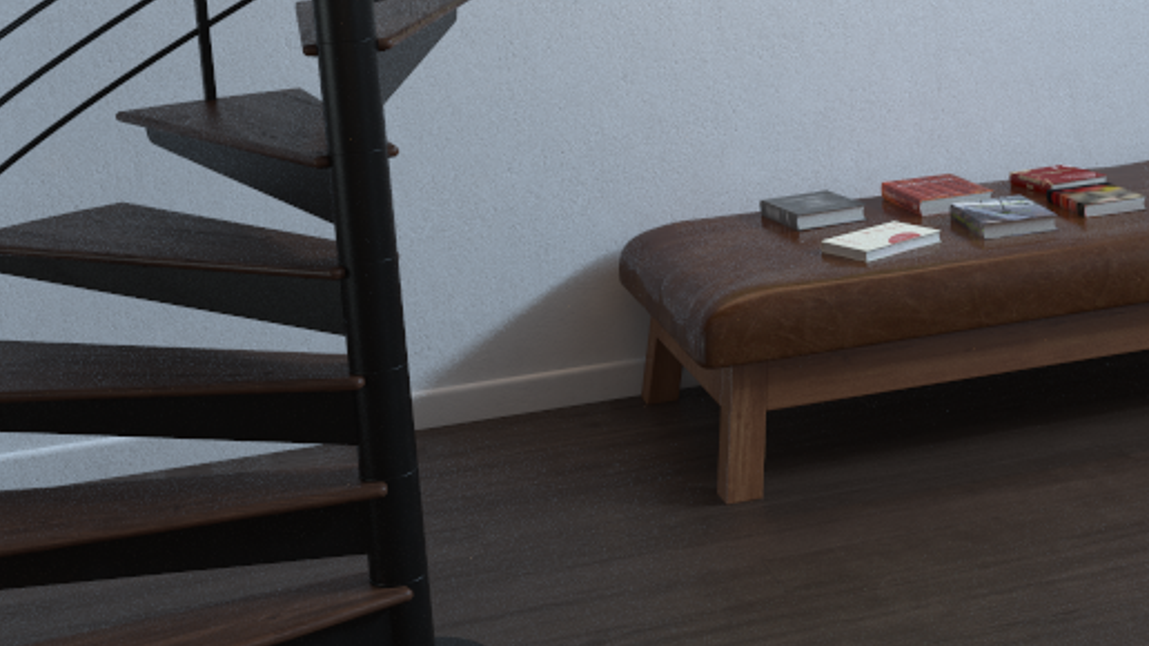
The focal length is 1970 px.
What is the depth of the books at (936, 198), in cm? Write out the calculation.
Endpoints: (884, 201), (988, 188)
Physical span ≈ 26.3 cm
Span in the image = sqrt((988 - 884)^2 + (201 - 188)^2) = 105 px
Distance = focal length * physical span / span in the image = 1970 * 26.3 / 105 = 493.4 cm
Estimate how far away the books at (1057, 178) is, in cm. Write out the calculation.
Endpoints: (1011, 187), (1100, 172)
Physical span ≈ 23.0 cm
Span in the image = sqrt((1100 - 1011)^2 + (187 - 172)^2) = 90 px
Distance = focal length * physical span / span in the image = 1970 * 23.0 / 90 = 503.4 cm
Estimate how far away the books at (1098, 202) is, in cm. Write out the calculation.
Endpoints: (1055, 205), (1140, 194)
Physical span ≈ 20.7 cm
Span in the image = sqrt((1140 - 1055)^2 + (205 - 194)^2) = 86 px
Distance = focal length * physical span / span in the image = 1970 * 20.7 / 86 = 474.2 cm
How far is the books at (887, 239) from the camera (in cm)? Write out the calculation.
Endpoints: (829, 256), (932, 228)
Physical span ≈ 24.3 cm
Span in the image = sqrt((932 - 829)^2 + (256 - 228)^2) = 107 px
Distance = focal length * physical span / span in the image = 1970 * 24.3 / 107 = 447.4 cm
